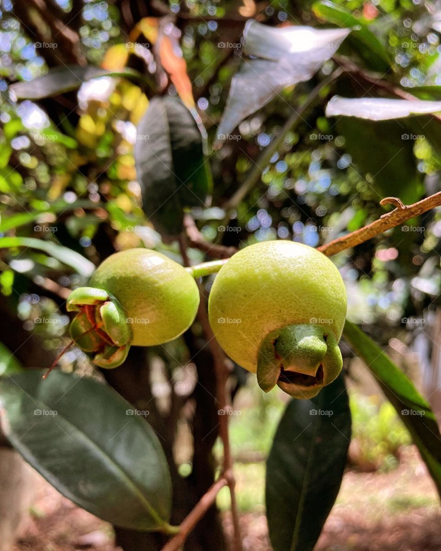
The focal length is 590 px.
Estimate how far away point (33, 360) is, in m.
0.361
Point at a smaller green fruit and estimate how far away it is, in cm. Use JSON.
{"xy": [132, 305], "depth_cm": 16.9}
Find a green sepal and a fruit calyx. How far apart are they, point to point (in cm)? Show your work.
Green sepal: pixel (268, 364), depth ≈ 15.1 cm
Fruit calyx: pixel (298, 360), depth ≈ 14.5 cm
Offset in the image plane ≈ 0.7 cm
Depth offset = 15.1 - 14.5 = 0.6 cm
Total distance = sqrt(offset in the image plane^2 + depth offset^2) = sqrt(0.7^2 + 0.6^2) = 0.9 cm
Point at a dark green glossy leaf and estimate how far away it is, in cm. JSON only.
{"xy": [64, 81], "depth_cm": 26.1}
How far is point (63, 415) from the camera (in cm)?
18.6
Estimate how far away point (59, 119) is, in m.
0.360
